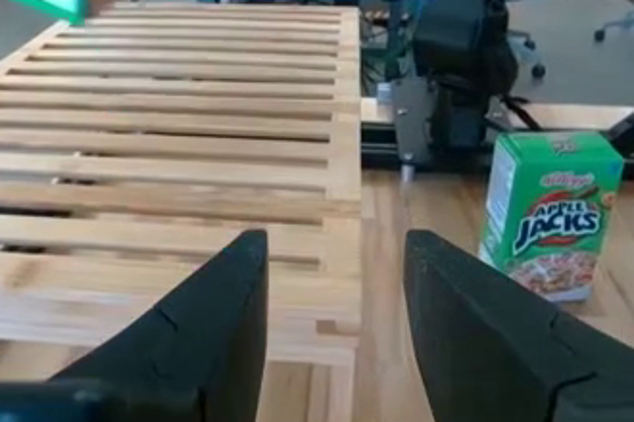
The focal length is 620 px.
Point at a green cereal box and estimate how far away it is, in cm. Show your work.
Pixel: (556, 177)
Opposite edges: (487, 202), (607, 222)
Apparent size = sqrt((607 - 487)**2 + (222 - 202)**2) = 122 px
Physical size ~ 8.0 cm
Depth = focal length * physical size / apparent size = 620 * 8.0 / 122 = 40.7 cm
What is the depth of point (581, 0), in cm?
430.4
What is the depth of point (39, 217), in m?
0.263
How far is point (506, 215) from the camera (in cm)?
42.7
